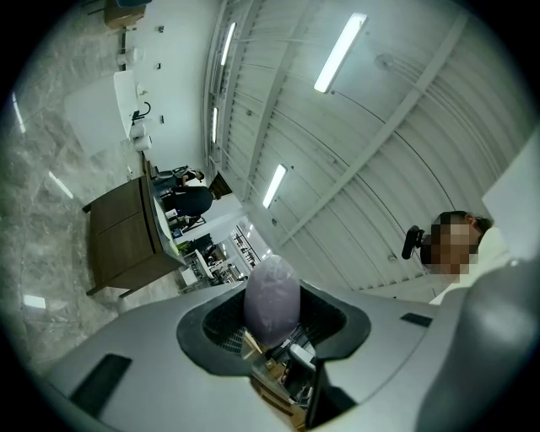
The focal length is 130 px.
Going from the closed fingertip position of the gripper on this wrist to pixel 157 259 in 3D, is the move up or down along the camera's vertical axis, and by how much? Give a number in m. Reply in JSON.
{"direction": "down", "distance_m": 0.224}

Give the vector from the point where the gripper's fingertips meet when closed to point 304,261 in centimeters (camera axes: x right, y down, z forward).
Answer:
(79.1, 106.1, 296.3)

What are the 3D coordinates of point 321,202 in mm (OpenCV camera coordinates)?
(760, -239, 1915)

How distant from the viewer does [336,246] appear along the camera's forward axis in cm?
219.1

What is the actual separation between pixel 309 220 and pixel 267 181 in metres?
1.398

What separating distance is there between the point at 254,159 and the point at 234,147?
123.6 cm

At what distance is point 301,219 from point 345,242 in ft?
2.950

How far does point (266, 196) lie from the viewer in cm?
273.6

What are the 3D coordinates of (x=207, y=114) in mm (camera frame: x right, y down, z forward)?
(-2067, -3261, 3099)

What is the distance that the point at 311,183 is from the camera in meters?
2.090

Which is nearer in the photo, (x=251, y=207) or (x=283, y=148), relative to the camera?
(x=283, y=148)

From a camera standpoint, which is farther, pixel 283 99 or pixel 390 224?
pixel 283 99

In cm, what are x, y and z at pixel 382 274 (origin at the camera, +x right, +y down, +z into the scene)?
(180.6, 94.4, 159.3)

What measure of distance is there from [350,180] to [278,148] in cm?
150.5

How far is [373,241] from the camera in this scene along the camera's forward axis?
1592 mm

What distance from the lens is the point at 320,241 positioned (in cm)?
245.0

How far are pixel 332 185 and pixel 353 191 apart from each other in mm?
337

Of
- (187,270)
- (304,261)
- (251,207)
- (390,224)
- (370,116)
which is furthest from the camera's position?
(251,207)

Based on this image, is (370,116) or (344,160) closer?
(370,116)

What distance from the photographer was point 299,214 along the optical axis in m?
2.645

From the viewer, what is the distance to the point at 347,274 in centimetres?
219.4

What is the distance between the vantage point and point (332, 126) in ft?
4.616

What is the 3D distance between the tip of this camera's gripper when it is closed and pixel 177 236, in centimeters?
131.0

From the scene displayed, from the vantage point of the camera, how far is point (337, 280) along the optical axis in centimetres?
245.4

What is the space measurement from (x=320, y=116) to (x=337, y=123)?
0.292 meters

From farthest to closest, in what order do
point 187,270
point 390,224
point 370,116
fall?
point 187,270
point 390,224
point 370,116

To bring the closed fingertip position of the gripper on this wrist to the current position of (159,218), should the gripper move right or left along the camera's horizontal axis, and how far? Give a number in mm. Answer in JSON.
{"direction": "left", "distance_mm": 954}
